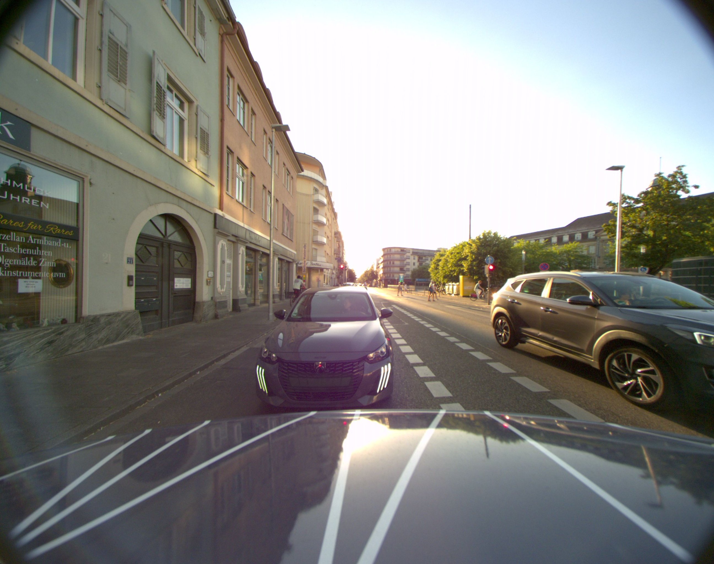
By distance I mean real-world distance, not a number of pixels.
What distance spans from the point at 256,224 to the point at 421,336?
10.2 m

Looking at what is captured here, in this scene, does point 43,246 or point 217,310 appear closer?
point 43,246

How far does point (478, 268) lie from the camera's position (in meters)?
26.5

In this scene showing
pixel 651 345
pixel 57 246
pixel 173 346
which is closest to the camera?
pixel 651 345

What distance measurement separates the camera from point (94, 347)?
16.1ft

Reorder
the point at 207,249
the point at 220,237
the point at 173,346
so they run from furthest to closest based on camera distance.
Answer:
the point at 220,237, the point at 207,249, the point at 173,346

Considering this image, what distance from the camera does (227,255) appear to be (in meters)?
10.5

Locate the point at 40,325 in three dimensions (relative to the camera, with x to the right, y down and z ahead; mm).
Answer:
(-5872, 756, 4626)

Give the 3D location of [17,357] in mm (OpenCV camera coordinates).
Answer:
(-5166, 1098, 3799)

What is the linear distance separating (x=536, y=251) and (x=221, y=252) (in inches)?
3025

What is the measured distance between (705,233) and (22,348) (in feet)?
81.7

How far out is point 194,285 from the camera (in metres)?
8.41

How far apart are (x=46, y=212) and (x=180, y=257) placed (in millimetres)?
3226

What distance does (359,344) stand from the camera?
3157mm

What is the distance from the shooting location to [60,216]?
461cm

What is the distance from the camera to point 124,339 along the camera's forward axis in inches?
220

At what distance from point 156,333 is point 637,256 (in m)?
23.3

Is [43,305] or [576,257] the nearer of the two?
[43,305]

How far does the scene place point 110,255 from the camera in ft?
17.3

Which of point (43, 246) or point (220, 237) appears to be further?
point (220, 237)

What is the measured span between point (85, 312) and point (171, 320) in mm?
2697

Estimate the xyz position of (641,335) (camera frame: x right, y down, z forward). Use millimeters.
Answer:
(3202, 575, 2837)

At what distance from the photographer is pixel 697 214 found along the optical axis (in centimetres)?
1213
